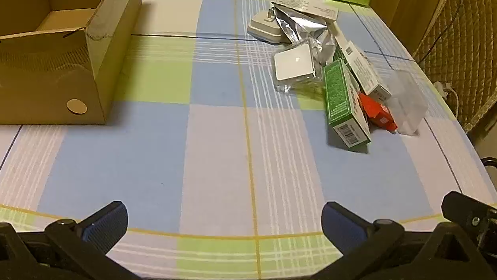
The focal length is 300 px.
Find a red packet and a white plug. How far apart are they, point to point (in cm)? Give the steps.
Red packet: at (379, 113), depth ≈ 36.1 cm
White plug: at (263, 27), depth ≈ 47.0 cm
Difference across the image ≈ 20.6 cm
Depth difference = 47.0 - 36.1 = 10.9 cm
Total distance = sqrt(difference across the image^2 + depth difference^2) = sqrt(20.6^2 + 10.9^2) = 23.3 cm
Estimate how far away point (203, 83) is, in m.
0.413
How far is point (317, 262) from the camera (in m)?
0.253
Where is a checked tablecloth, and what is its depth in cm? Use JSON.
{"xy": [164, 157], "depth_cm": 32.2}
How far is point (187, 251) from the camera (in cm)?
25.2
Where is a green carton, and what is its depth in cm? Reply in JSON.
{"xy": [345, 109], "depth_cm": 31.9}
